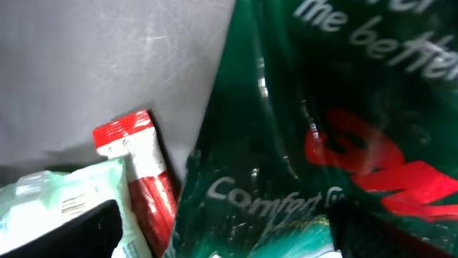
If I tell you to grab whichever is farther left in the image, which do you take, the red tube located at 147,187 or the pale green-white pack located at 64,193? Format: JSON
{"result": "the pale green-white pack"}
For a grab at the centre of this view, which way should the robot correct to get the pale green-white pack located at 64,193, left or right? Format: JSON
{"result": "left"}
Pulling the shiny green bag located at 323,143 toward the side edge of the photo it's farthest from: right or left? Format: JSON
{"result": "left"}
